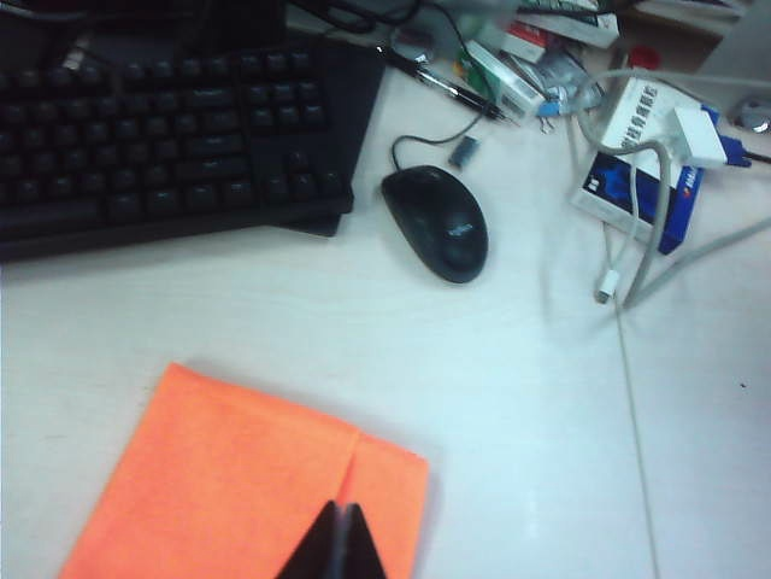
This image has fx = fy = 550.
Question: how far do I still have to push forward to be even with the rag
Give it in inches. Leave out the unit.
Answer: 6.2

Question: What is the distance that the fingertips are from the black keyboard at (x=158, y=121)? Give it in inches. Leave out the unit.
Answer: 14.4

Question: left or right to line up w/ the rag?
Answer: left

